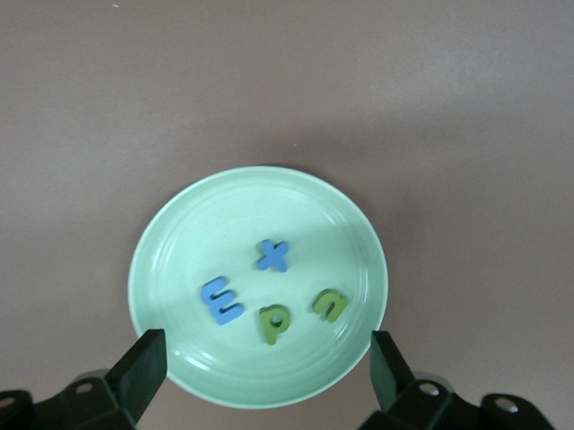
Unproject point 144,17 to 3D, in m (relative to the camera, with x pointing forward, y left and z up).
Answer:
(0.250, 0.105, 0.146)

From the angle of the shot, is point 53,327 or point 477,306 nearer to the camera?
point 53,327

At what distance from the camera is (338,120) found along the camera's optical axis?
0.911ft

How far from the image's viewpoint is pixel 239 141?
0.273m

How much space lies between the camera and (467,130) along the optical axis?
290 mm

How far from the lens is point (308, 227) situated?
286 mm

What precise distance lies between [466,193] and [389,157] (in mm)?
78

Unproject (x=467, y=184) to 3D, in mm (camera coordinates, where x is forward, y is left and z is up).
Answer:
(300, -154, 29)

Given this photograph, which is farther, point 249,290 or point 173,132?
point 249,290

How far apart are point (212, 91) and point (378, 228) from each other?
0.175 metres

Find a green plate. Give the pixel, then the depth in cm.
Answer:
[180, 233], 27.4 cm

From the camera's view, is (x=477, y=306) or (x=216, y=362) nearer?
(x=216, y=362)

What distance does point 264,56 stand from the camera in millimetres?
263

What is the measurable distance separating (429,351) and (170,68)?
0.332 meters

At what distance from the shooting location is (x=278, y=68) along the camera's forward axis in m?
0.266

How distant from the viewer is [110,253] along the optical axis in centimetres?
27.9

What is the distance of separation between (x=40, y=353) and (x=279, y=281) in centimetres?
20.9

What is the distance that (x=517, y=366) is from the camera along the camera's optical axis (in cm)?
34.1
